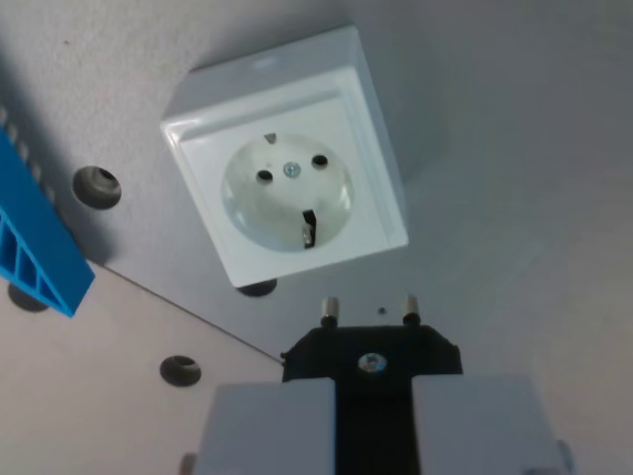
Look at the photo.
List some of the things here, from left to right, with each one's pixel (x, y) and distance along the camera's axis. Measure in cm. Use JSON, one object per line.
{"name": "blue plastic part", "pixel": [39, 255], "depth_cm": 23.6}
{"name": "white power socket", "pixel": [285, 157], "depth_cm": 21.6}

